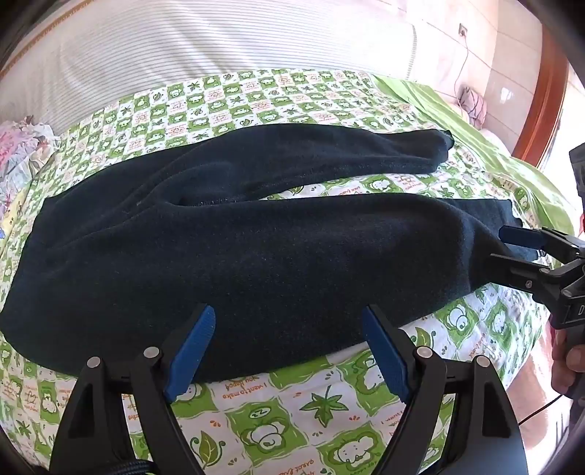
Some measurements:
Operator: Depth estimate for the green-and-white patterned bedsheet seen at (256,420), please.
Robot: 10.8 centimetres.
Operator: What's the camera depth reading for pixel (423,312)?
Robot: 14.5 centimetres.
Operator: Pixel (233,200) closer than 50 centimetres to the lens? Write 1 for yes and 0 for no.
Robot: 1
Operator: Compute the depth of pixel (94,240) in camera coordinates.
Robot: 16.4 centimetres.
